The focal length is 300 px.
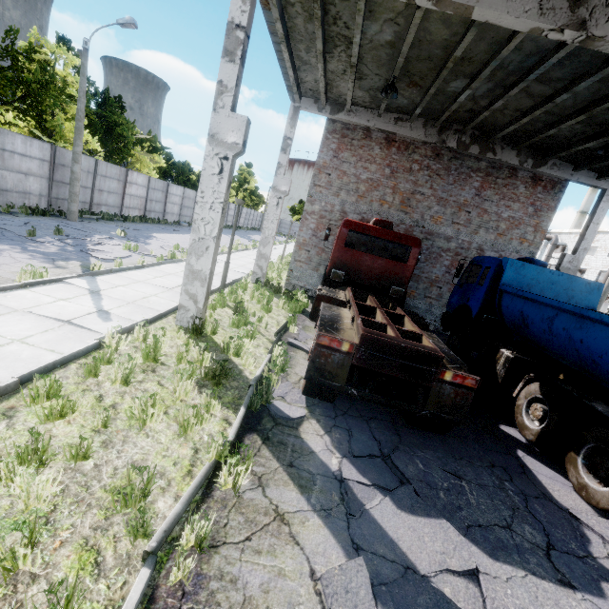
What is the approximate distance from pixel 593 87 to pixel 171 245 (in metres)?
18.5

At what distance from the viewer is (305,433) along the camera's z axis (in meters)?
4.79

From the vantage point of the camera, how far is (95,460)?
11.1 ft

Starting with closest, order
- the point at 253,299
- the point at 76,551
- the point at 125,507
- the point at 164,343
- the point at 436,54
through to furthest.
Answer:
the point at 76,551
the point at 125,507
the point at 164,343
the point at 436,54
the point at 253,299

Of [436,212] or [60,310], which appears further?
[436,212]

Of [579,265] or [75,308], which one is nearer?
[75,308]

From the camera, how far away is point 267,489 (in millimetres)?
3615

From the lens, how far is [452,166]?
13.1 meters

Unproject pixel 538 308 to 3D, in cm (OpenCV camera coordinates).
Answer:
(561, 10, 731)

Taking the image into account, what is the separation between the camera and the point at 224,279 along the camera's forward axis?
10172 mm

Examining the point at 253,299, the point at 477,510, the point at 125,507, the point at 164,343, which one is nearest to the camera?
the point at 125,507

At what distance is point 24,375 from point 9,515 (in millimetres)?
2161

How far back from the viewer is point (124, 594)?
2361 mm

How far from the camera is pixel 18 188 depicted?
15.5 metres

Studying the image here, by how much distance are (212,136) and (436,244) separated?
10911 mm

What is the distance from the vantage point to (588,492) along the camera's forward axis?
196 inches

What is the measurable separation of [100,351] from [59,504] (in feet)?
10.2

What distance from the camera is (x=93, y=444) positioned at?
3572mm

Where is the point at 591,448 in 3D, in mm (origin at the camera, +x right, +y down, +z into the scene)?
(4884, 2454, 5184)

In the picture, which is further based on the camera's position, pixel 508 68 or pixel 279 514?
pixel 508 68

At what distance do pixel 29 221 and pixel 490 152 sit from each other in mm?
19981

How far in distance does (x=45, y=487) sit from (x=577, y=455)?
762 centimetres

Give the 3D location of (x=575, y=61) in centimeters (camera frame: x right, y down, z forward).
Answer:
(653, -586, 734)
